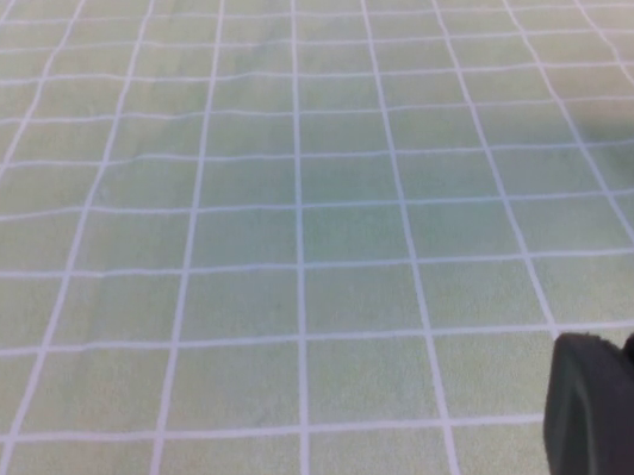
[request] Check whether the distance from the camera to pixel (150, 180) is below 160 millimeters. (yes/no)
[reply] No
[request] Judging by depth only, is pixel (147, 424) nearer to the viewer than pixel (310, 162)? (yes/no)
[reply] Yes
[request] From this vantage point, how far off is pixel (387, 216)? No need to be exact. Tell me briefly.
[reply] Maybe 344 millimeters.
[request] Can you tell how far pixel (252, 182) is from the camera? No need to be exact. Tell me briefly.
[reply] That's 371 millimeters.
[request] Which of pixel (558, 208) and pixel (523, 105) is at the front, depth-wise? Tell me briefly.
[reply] Should be pixel (558, 208).
